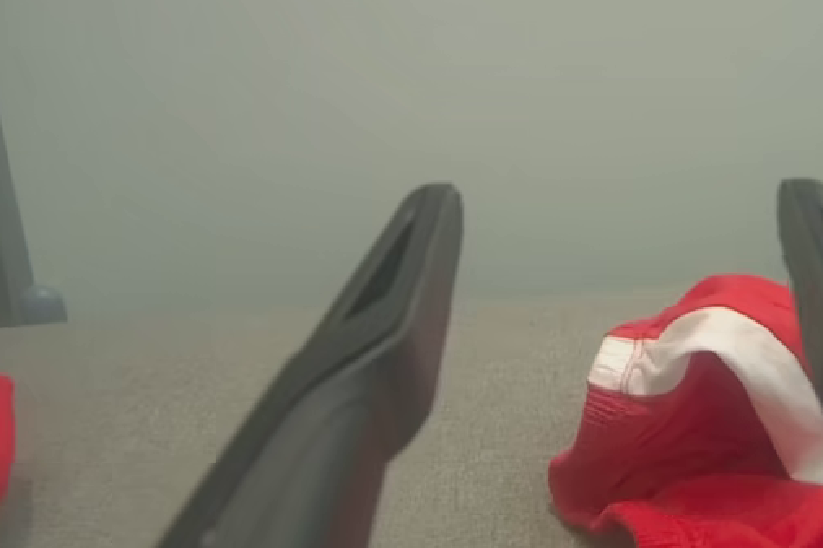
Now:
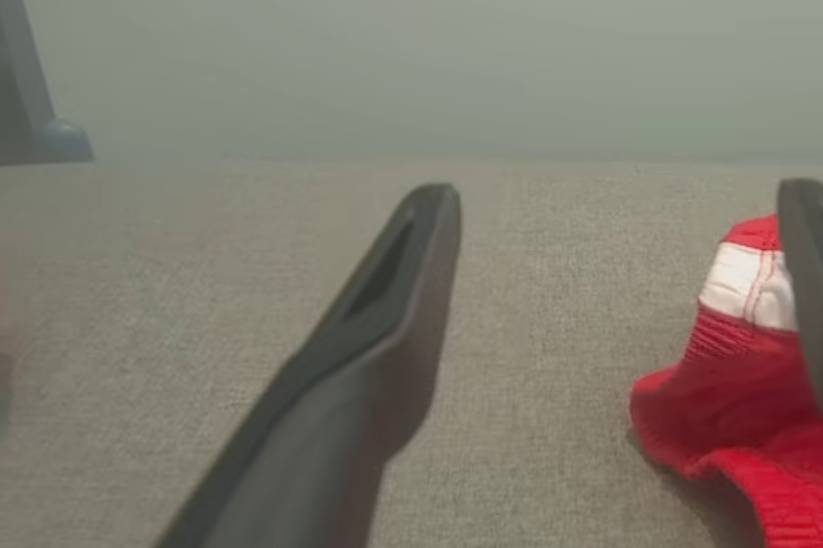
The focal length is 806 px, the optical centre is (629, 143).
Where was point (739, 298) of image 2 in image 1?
[616, 375]
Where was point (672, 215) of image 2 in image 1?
[594, 332]
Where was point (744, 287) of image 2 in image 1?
[620, 367]
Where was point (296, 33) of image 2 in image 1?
[264, 195]
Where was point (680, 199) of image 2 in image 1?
[602, 318]
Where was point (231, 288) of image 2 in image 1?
[215, 415]
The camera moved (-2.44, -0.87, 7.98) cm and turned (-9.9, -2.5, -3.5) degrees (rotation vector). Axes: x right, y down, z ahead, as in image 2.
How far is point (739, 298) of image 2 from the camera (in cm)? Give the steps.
Same point in image 1: (616, 375)
Lens distortion: small
With the camera's turn undone = (616, 375) rotated by (9.9, 2.5, 3.5) degrees = (642, 230)
Disparity in x = 642 − 739 = -97 px
Pixels from centre = 642 − 629 = 13 px
Depth = (focal length × move right − pixels from centre × move ahead) / disparity = (806 × (-2.44) − 13 × 7.98) / (-97) = (-1966.64 − 103.74) / (-97) = -2070.38 / (-97) = 21.3 cm
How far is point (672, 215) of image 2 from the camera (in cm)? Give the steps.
Same point in image 1: (594, 332)
Lens distortion: small
With the camera's turn undone = (594, 332) rotated by (9.9, 2.5, 3.5) degrees = (623, 188)
Disparity in x = 623 − 672 = -49 px
Pixels from centre = 623 − 629 = -6 px
Depth = (focal length × move right − pixels from centre × move ahead) / disparity = (806 × (-2.44) − (-6) × 7.98) / (-49) = (-1966.64 − (-47.88)) / (-49) = -1918.76 / (-49) = 39.2 cm
